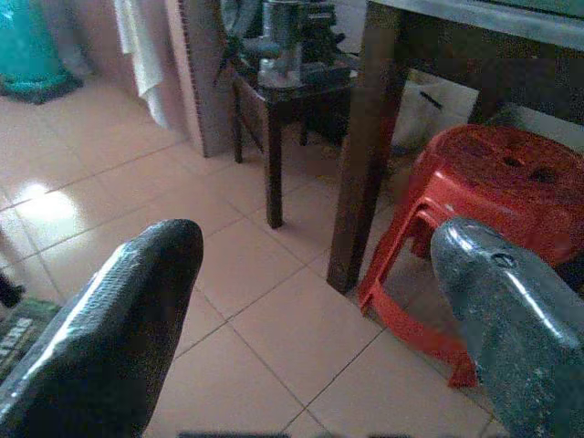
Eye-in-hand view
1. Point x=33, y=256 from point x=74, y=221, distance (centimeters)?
It comes to 15.4 centimeters.
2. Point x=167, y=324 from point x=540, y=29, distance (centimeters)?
It comes to 48.7 centimeters.
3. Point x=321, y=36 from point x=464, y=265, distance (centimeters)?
It comes to 97.0 centimeters.
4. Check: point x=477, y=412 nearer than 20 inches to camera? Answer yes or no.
no
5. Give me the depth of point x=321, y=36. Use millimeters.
933 millimeters, roughly.
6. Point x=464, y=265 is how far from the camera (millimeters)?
About 83 millimeters.
